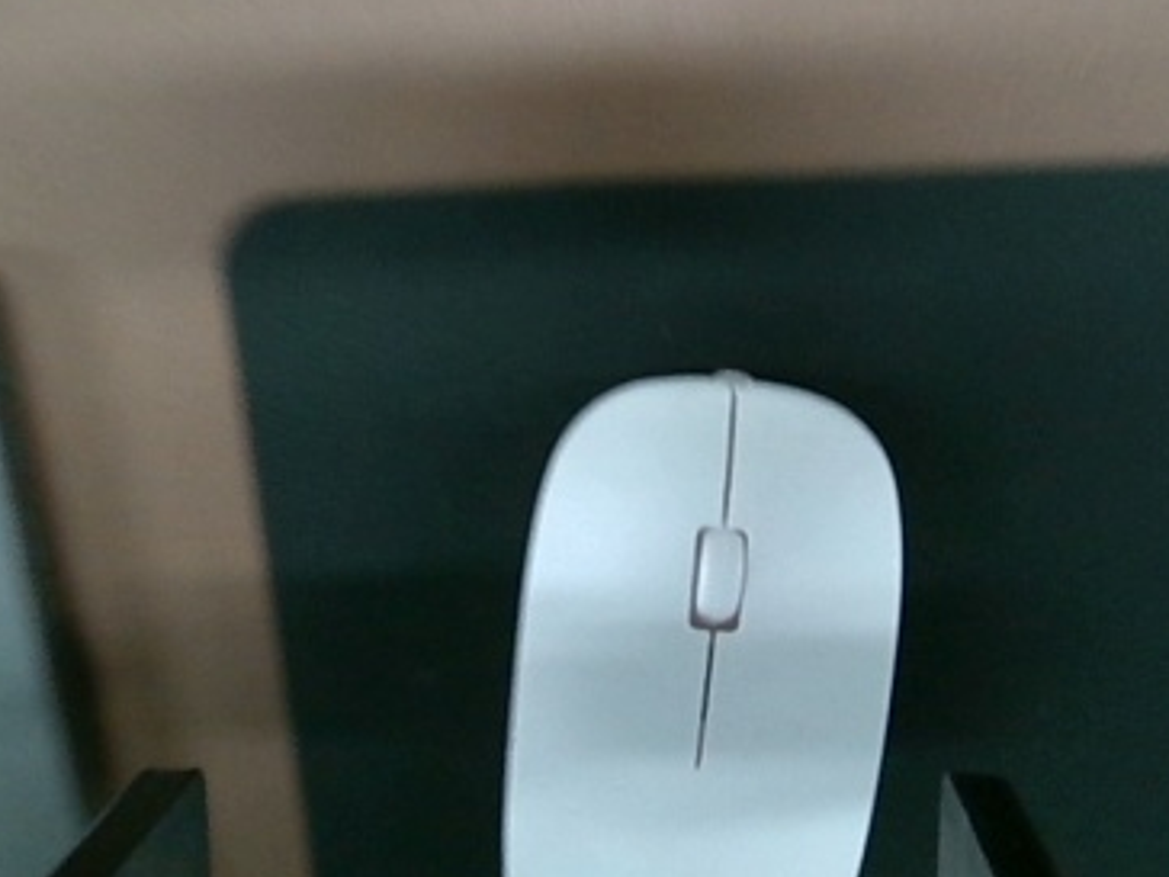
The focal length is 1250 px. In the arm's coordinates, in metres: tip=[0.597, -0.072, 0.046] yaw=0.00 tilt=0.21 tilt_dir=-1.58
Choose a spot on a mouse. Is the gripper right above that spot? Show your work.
Mouse: at (714, 557)
Going straight down, the gripper lands at: (591, 647)
Error right in the image ≈ 0.020 m
Error up in the image ≈ 0.014 m
Image right, in the arm's axes = (cos(yaw), sin(yaw)) = (cos(0.00), sin(0.00)) = (1.000, 0.000)
Image up, in the arm's axes = (-sin(yaw), cos(yaw)) = (0.000, 1.000)
Move = error right × image right + error up × image up = 0.020 × (1.000, 0.000) + 0.014 × (0.000, 1.000) = (0.020, 0.014) m
Goal = tip + move = (0.597, -0.072) + (0.020, 0.014) = (0.617, -0.058) m
Distance to move = √(0.020² + 0.014²) = 0.024 m
Lined up (within 0.02 m)? 0.024 ≥ 0.02, so no
